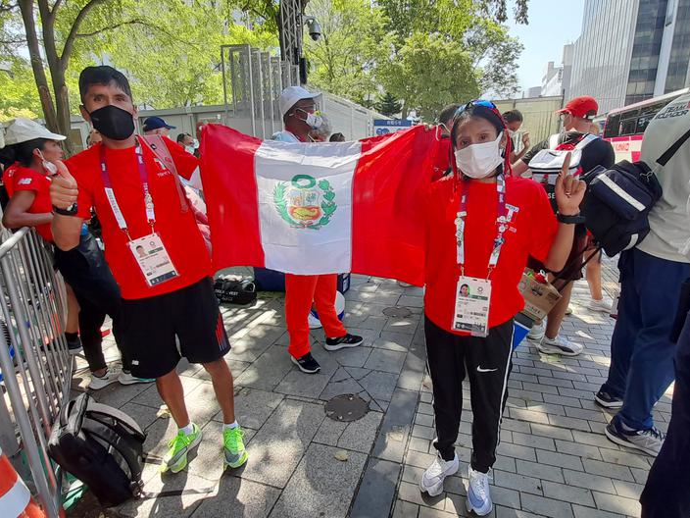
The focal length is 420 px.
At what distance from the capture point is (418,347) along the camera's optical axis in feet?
13.8

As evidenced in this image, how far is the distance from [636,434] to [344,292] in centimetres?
362

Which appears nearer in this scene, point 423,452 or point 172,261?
point 172,261

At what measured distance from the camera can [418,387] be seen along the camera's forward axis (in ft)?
11.5

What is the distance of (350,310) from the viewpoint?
5.22m

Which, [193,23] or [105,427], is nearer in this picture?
[105,427]

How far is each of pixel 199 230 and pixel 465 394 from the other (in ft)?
7.93

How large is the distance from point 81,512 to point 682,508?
9.84 ft

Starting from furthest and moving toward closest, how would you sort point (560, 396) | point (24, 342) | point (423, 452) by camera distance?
point (560, 396) > point (423, 452) > point (24, 342)

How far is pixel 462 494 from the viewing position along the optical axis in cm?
240

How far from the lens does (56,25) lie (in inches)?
501

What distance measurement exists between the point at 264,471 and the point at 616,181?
109 inches

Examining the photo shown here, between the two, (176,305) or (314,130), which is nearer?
(176,305)

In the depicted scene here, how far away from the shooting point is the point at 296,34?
26.2 ft

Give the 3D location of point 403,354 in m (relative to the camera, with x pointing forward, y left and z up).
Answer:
(4.08, -0.57, -0.93)

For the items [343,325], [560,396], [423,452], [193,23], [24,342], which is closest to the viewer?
[24,342]

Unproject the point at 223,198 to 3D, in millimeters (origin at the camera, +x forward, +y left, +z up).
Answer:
(2834, 814, 407)

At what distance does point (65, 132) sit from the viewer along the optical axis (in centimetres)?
1041

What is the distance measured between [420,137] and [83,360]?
3864 mm

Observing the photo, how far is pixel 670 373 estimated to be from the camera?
8.62 feet

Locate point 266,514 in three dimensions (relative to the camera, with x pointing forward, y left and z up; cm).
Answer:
(233, 44, -141)

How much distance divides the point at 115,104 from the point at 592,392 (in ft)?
13.0

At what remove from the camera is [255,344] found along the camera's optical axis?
433 centimetres
